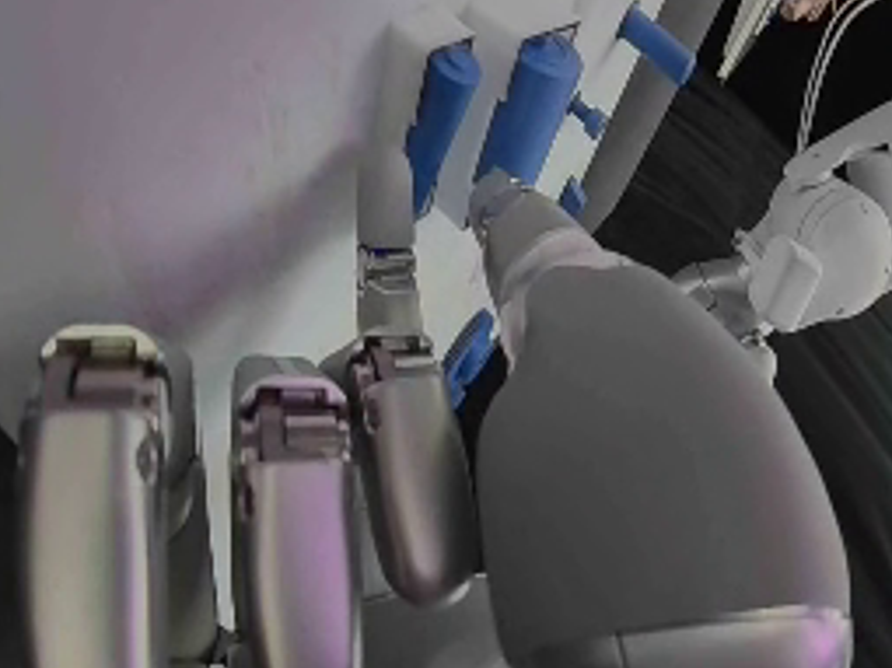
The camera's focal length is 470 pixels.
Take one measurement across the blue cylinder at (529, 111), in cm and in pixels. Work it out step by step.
Actual size: about 2.1 cm
Opposite edges: (503, 101), (562, 124)
Apparent size = sqrt((562 - 503)^2 + (124 - 101)^2) = 63 px
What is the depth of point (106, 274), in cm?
8.1
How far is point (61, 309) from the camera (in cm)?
7.4
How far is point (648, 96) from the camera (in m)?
0.478
